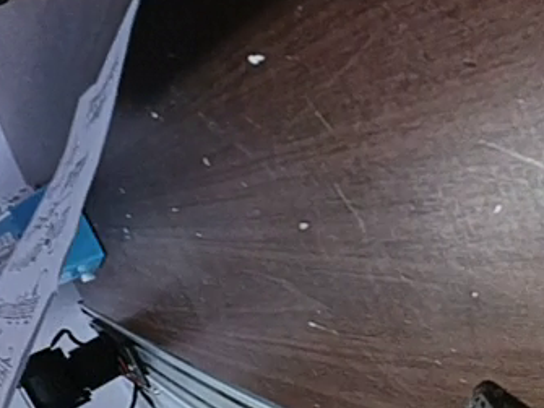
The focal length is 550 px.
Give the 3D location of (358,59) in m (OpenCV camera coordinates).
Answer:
(0.024, -0.038, 0.144)

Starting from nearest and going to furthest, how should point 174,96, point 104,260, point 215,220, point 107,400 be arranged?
point 174,96 → point 215,220 → point 104,260 → point 107,400

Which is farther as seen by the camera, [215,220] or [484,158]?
[215,220]

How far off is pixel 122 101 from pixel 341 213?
0.549 feet

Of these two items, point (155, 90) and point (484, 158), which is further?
point (155, 90)

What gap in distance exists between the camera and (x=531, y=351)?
0.14 metres

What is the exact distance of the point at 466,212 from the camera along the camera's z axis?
0.14 metres

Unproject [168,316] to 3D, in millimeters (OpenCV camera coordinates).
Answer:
(-81, 90, 427)

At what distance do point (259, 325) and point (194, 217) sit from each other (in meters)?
0.07

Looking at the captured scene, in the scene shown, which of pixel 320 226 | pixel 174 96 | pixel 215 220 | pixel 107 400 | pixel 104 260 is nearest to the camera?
pixel 320 226

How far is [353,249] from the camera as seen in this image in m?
0.19

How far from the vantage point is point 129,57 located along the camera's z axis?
0.26 metres

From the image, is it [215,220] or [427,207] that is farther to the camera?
[215,220]

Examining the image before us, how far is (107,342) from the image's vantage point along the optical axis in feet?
2.27

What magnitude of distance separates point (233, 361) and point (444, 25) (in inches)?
11.10

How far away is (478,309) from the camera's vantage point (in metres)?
0.15

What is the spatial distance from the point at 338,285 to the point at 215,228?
88 mm

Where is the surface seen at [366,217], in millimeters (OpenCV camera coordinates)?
(30, 4, 174)

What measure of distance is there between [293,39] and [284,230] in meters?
0.08

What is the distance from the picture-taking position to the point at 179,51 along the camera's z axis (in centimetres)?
21.9

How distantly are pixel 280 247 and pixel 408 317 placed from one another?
6.7cm

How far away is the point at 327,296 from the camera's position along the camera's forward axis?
0.22 m

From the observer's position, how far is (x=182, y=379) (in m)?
0.50
